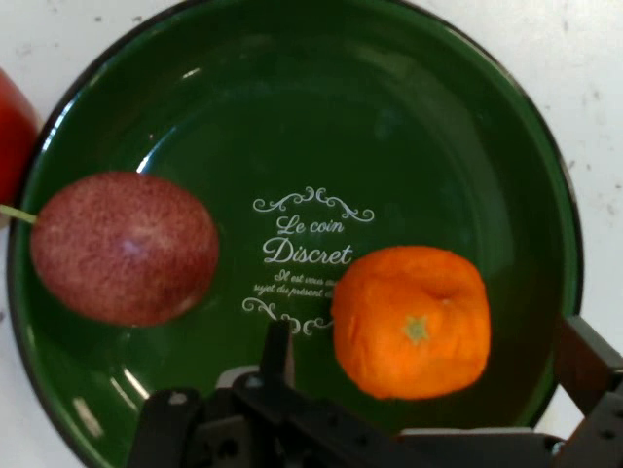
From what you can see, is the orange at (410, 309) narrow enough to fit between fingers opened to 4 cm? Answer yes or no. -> no
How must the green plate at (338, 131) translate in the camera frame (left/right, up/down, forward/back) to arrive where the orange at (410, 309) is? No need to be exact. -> right: 2 cm, down: 7 cm, back: 6 cm
